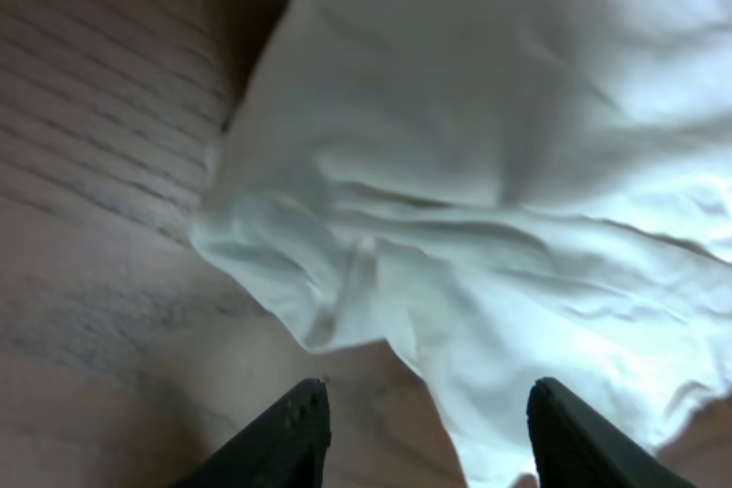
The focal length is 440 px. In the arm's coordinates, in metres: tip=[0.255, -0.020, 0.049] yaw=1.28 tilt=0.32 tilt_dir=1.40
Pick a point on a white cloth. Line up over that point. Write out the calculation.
White cloth: at (594, 115)
Spot straight below the gripper: (375, 284)
Offset right in the image ≈ 0.073 m
Offset up in the image ≈ 0.050 m
Image right, in the arm's axes = (cos(yaw), sin(yaw)) = (cos(1.28), sin(1.28)) = (0.287, 0.958)
Image up, in the arm's axes = (-sin(yaw), cos(yaw)) = (-0.958, 0.287)
Move = offset right × image right + offset up × image up = 0.073 × (0.287, 0.958) + 0.050 × (-0.958, 0.287) = (-0.027, 0.084) m
Target = tip + move = (0.255, -0.020) + (-0.027, 0.084) = (0.228, 0.064) m
Distance to move = √((-0.027)² + 0.084²) = 0.088 m
Lined up to begin with (within 0.02 m)? 0.088 ≥ 0.02, so no
